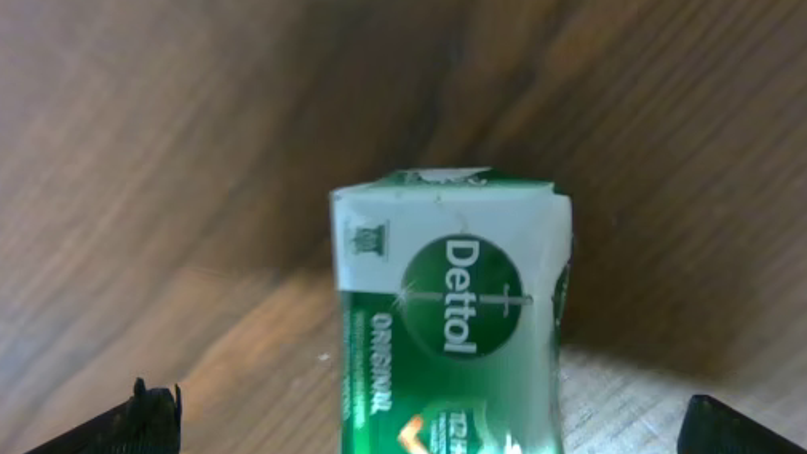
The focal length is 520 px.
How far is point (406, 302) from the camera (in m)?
0.117
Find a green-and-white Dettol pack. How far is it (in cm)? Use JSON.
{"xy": [453, 237], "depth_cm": 11.5}
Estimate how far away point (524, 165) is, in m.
0.139
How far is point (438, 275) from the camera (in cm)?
11.5
